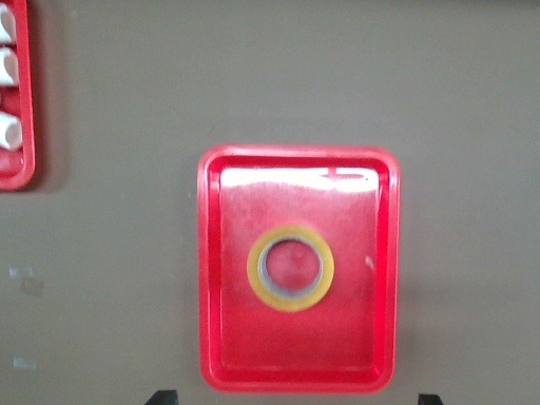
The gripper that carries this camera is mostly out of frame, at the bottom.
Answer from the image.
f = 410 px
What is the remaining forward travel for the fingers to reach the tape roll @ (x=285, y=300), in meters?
0.360 m in the pointing direction.

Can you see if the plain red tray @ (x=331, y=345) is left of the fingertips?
Nope.

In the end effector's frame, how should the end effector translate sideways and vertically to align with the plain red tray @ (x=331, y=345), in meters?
It's 0.019 m right and 0.118 m down in the gripper's frame.

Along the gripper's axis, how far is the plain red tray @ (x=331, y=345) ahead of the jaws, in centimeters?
Roughly 41.0 cm.

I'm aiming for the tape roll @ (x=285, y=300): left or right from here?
It's left for the tape roll @ (x=285, y=300).

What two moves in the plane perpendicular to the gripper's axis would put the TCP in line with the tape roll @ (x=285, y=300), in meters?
The alignment correction needed for the tape roll @ (x=285, y=300) in the gripper frame is 0.041 m left and 0.040 m down.

